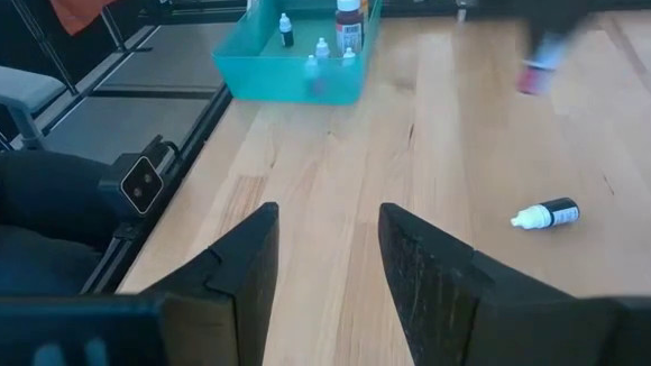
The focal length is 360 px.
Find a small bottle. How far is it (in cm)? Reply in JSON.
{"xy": [555, 212], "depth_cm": 27.9}
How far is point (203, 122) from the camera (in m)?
0.456
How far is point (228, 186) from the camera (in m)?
0.370
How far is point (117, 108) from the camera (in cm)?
206.8
